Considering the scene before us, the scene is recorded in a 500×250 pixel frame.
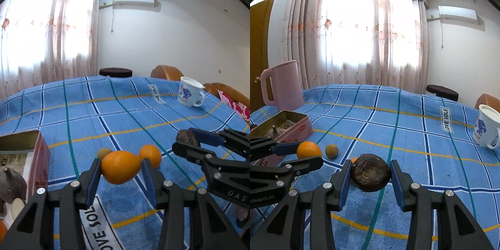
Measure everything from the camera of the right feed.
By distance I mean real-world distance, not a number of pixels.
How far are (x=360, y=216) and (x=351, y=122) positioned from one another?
23.8 cm

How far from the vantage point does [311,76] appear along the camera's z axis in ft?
3.06

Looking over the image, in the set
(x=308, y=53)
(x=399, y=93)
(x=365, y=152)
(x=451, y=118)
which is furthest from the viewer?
(x=308, y=53)

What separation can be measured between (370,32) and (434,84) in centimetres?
166.3

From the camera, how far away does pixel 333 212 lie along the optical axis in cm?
11.4

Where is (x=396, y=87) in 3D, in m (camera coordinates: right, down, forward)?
(0.337, -0.586, 1.736)

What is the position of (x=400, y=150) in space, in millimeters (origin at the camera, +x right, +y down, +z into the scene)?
(49, 50, 222)

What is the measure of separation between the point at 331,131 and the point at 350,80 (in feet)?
3.62

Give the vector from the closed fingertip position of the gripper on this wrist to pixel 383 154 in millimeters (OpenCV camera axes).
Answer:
(20, 11, 86)

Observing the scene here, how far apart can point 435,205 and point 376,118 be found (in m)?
0.29

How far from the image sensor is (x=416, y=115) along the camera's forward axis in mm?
343

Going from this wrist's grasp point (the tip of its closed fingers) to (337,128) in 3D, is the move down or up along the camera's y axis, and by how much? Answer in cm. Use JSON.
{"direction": "up", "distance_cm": 3.7}

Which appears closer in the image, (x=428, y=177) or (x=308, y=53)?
(x=428, y=177)

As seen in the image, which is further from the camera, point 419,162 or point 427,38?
point 427,38

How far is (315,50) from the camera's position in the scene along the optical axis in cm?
81.3

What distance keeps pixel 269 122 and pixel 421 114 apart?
0.47 meters

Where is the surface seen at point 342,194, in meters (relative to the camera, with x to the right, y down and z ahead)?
(-0.022, 0.049, 0.071)

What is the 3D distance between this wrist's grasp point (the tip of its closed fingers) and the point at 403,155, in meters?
0.10

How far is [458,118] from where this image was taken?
0.31 m

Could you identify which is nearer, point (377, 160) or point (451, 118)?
point (377, 160)

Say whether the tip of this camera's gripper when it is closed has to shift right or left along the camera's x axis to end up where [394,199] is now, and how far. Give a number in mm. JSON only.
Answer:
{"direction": "right", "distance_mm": 32}

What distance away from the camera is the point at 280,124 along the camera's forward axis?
0.29m

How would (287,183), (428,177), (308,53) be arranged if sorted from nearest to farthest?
(287,183), (428,177), (308,53)

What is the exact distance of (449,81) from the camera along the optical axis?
6.170 ft

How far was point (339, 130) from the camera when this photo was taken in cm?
27.7

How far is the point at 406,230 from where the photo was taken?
94 millimetres

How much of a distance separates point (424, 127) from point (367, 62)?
1.26 meters
